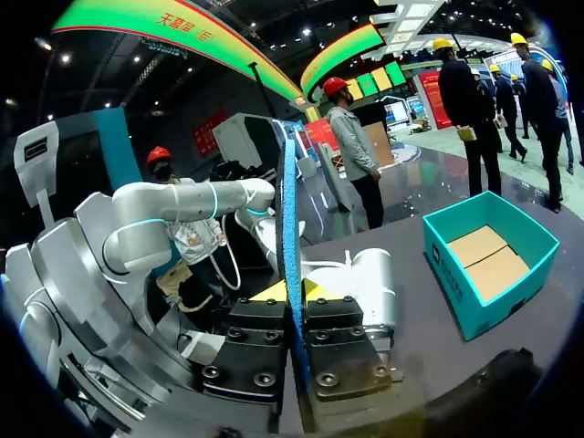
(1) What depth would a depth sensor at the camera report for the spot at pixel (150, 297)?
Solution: Roughly 810 millimetres.
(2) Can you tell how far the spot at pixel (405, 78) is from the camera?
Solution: Roughly 5191 millimetres.
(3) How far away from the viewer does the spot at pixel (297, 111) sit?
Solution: Roughly 6521 millimetres.
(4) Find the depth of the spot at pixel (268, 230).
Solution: Roughly 578 millimetres.
